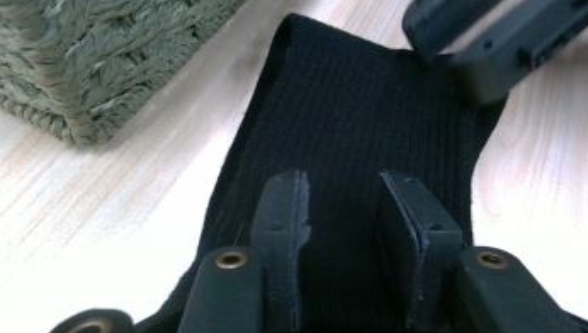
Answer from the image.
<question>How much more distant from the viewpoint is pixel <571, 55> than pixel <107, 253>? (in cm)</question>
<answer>Roughly 9.3 cm</answer>
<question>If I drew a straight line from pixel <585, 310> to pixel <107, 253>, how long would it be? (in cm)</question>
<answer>Roughly 15.5 cm</answer>
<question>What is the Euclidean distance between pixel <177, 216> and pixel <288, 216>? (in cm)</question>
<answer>Roughly 5.1 cm</answer>
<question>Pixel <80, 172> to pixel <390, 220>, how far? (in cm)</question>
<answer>Roughly 9.3 cm</answer>
